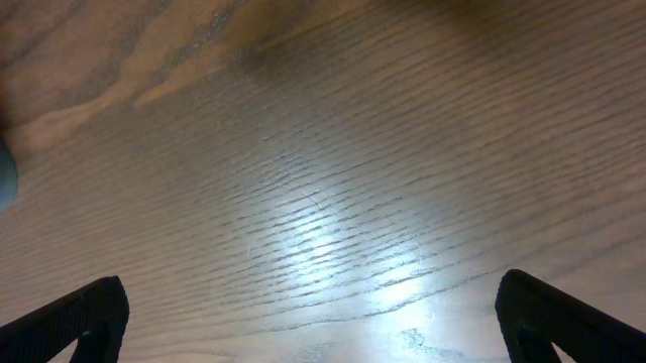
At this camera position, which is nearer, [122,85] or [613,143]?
[613,143]

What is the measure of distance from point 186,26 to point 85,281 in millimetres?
196

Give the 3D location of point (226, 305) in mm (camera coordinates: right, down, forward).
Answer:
(-63, 84, 219)

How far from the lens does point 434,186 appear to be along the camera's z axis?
0.168m

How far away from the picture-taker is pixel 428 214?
0.570ft

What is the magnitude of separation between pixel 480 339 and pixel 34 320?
213 millimetres

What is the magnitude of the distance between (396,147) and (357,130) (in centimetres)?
2.1

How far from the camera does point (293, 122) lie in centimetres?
16.8

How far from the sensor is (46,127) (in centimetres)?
19.4

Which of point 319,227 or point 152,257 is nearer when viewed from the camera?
point 319,227

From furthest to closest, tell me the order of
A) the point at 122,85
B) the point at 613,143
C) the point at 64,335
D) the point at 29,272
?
1. the point at 29,272
2. the point at 122,85
3. the point at 613,143
4. the point at 64,335

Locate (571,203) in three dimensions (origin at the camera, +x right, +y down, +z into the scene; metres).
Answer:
(0.124, 0.011, 0.160)

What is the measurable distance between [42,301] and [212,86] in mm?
227

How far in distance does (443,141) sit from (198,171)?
0.134m

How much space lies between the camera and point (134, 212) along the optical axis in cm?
20.5

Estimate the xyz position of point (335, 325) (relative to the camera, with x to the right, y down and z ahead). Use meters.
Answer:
(0.010, 0.093, 0.210)

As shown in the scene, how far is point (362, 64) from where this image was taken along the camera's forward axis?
15.3 centimetres

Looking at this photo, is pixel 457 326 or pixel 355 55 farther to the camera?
pixel 457 326

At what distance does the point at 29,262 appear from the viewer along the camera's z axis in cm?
23.7

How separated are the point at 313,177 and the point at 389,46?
7.5 cm

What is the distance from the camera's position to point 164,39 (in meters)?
0.164

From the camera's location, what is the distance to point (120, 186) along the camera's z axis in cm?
20.0

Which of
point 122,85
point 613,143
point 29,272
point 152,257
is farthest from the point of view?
point 29,272
